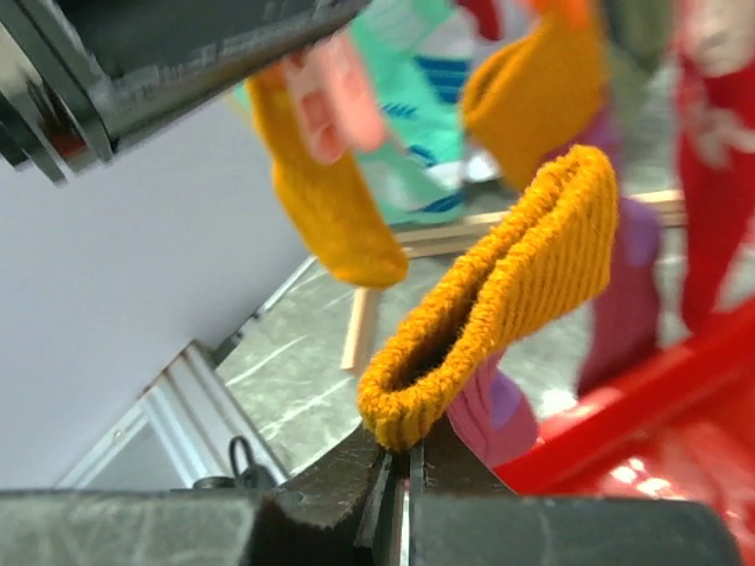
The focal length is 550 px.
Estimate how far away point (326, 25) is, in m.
0.15
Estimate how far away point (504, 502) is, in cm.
3.3
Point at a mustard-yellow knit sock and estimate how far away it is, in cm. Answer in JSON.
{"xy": [536, 93], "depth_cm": 17.8}
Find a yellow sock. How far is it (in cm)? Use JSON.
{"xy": [538, 264], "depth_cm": 12.2}
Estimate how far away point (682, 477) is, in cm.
39.2
